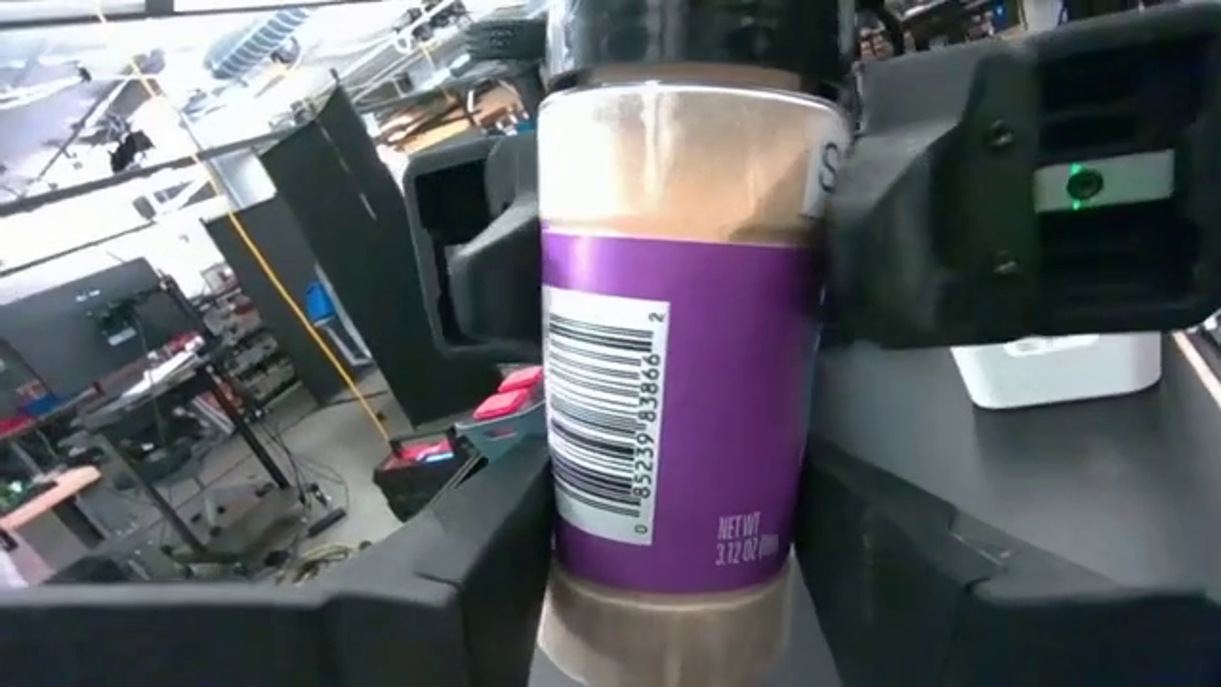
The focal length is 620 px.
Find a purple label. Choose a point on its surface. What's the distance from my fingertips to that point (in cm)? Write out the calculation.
Where the fingertips would meet: pixel (673, 457), depth ≈ 11.0 cm
Purple label: pixel (680, 333), depth ≈ 7.7 cm
Forward = object depth - fingertip depth = 7.7 - 11.0 = -3.3 cm
Right of the fingertips ≈ -0.2 cm
Down from the fingertips ≈ -2.1 cm
Straight-line distance = sqrt(forward^2 + right^2 + down^2) = sqrt((-3.3)^2 + (-0.2)^2 + (-2.1)^2) = 3.9 cm
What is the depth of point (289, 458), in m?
3.619
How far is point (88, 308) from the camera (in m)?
2.672
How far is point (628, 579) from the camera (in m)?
0.085
